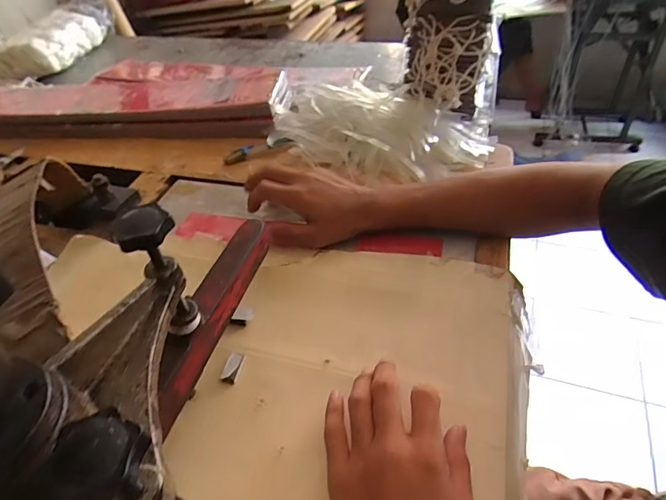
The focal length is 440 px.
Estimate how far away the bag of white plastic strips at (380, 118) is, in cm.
59.1
